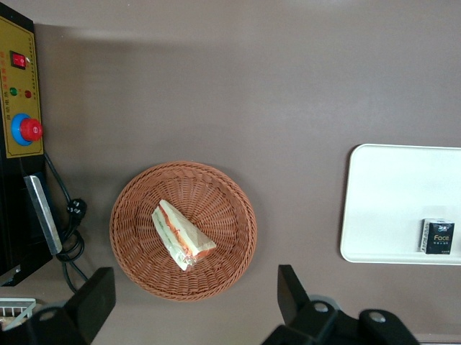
**Question:** If you push the sandwich sideways from its left side, as seen from the camera, does it move away from the gripper or toward the gripper?
**Answer:** toward the gripper

**Question:** From the camera's view, if a tape measure were pulled out from the gripper to reach the sandwich, which way would it extend, left or right?
**Answer:** left

